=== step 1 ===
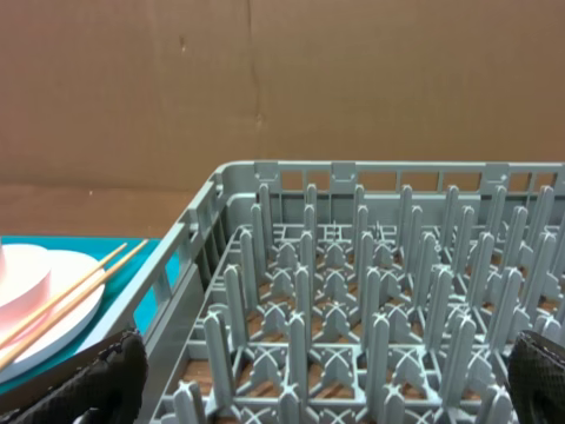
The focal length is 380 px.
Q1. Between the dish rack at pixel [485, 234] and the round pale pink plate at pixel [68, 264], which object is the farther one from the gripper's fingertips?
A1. the round pale pink plate

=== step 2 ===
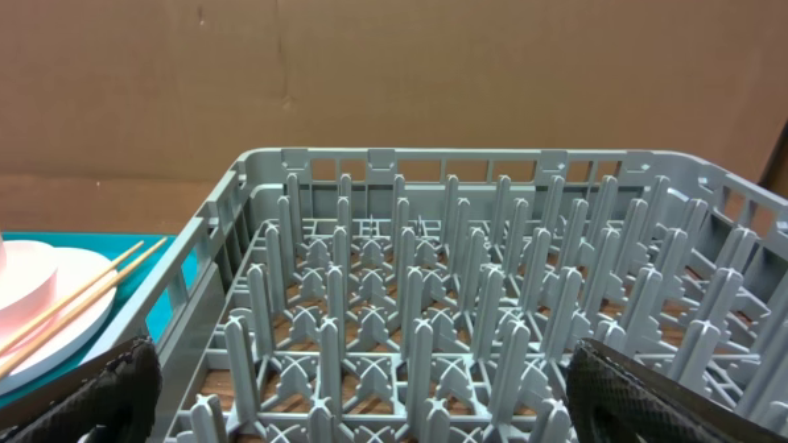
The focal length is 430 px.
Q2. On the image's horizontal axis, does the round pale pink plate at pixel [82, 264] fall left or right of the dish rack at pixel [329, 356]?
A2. left

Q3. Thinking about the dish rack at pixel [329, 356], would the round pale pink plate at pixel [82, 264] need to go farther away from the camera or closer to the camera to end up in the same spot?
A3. closer

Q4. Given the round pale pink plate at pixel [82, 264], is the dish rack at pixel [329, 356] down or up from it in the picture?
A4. down

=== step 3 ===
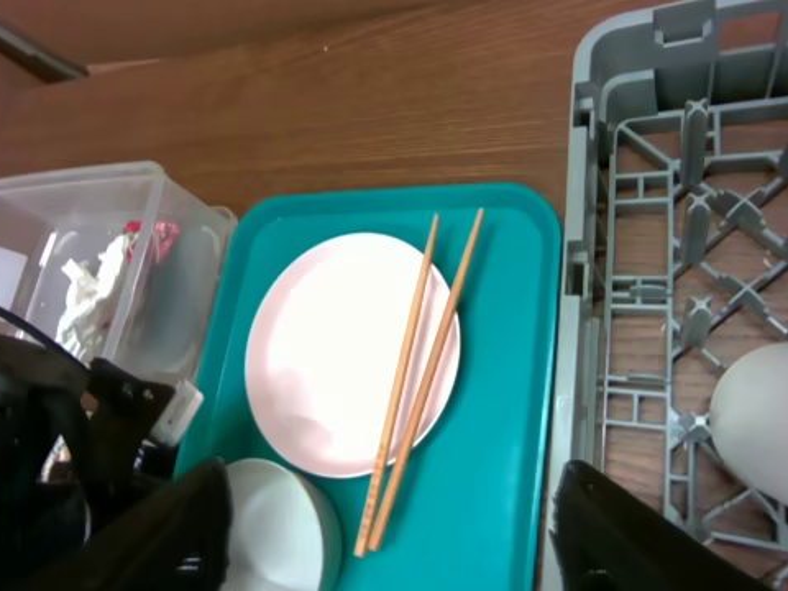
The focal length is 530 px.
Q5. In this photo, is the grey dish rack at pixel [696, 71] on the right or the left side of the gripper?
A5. right

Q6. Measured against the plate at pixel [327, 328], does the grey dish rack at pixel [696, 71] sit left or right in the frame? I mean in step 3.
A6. right

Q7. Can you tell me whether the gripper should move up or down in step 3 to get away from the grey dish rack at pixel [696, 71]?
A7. down

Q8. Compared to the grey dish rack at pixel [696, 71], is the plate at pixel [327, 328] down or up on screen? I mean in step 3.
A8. down

